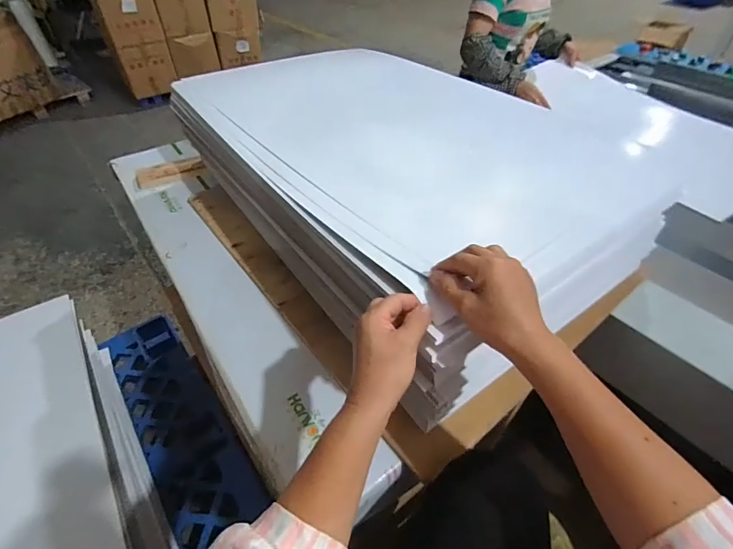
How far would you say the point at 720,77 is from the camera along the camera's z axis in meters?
1.481

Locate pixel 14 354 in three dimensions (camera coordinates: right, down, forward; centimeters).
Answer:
(-90.7, 20.5, 100.1)

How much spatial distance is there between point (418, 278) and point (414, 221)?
10.85 inches

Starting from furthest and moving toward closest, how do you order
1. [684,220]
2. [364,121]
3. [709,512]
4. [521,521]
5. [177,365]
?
[177,365]
[684,220]
[364,121]
[521,521]
[709,512]

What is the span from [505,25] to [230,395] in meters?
1.442

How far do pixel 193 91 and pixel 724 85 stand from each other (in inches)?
74.01

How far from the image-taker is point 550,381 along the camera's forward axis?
0.316m

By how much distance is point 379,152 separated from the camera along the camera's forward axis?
731 mm

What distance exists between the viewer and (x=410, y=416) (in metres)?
0.524

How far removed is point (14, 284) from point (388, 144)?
76.89 inches

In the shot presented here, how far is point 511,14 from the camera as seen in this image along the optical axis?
130.1 cm

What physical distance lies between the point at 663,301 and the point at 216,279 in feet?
2.563

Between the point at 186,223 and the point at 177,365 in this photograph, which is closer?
the point at 186,223

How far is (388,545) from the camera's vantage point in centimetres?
44.9

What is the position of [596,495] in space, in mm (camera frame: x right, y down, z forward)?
(184, 177, 311)

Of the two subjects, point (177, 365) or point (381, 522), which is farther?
point (177, 365)

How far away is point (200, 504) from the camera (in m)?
1.065

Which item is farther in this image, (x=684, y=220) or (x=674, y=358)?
(x=684, y=220)

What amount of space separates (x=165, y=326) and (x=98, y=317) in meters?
0.380

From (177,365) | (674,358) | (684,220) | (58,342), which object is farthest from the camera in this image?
(177,365)

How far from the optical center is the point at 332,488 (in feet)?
1.063

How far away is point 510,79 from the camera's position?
4.211 ft

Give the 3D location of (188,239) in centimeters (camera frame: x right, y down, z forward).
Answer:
(-36.3, -7.2, 79.2)
